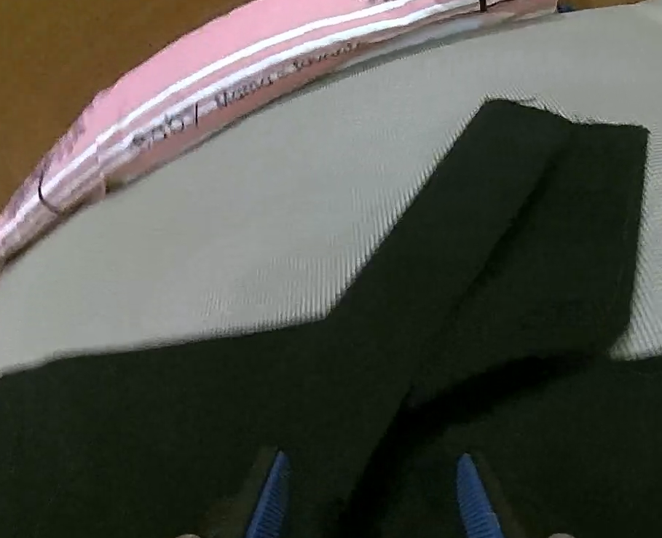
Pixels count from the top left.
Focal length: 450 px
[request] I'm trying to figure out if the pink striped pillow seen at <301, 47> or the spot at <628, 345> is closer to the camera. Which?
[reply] The spot at <628, 345> is closest.
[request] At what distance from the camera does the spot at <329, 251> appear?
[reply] Estimated at 27.2 centimeters.
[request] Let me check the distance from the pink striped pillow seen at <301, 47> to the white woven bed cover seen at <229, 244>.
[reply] 22.0 centimeters or so.
